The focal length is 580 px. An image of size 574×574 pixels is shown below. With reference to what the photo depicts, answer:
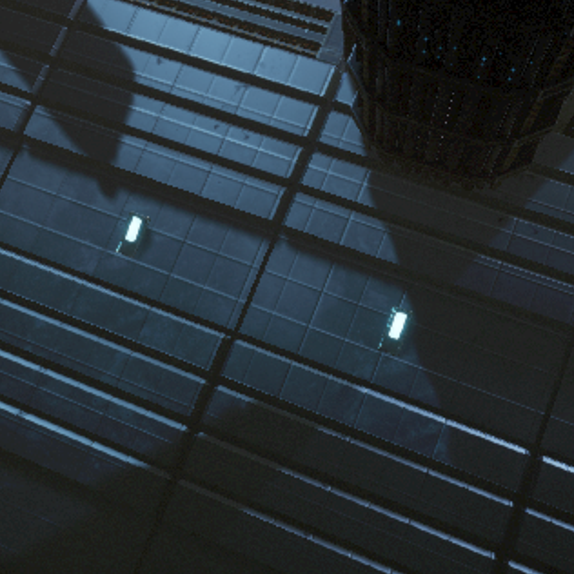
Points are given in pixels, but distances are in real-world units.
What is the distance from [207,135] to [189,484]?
22.8 ft

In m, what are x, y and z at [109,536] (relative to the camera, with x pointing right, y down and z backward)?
(-3.31, 4.72, -10.77)

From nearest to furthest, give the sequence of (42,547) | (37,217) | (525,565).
(525,565), (42,547), (37,217)

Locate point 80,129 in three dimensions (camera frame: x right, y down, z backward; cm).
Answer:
(-428, -324, -1277)

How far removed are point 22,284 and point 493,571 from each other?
10.5m

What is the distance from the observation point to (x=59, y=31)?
13.4 m

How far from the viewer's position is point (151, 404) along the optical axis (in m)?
11.1

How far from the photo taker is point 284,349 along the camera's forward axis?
11274 millimetres

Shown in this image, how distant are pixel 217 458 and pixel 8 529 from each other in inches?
170

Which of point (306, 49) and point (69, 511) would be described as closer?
point (69, 511)

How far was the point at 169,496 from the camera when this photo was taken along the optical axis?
10649mm

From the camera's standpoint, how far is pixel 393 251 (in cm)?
1117

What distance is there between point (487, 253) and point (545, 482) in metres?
4.32

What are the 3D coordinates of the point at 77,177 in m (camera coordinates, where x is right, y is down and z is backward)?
(-4.38, -2.26, -12.75)

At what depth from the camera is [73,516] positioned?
35.9 feet

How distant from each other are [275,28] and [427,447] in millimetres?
9393

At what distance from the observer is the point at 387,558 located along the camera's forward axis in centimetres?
980

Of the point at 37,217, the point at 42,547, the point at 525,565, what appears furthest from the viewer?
the point at 37,217

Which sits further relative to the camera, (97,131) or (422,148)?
(97,131)

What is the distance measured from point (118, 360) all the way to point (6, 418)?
2.45 m

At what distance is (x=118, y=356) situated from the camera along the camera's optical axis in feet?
37.4

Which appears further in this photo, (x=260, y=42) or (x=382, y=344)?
(x=260, y=42)

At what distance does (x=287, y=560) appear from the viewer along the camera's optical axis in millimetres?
10014
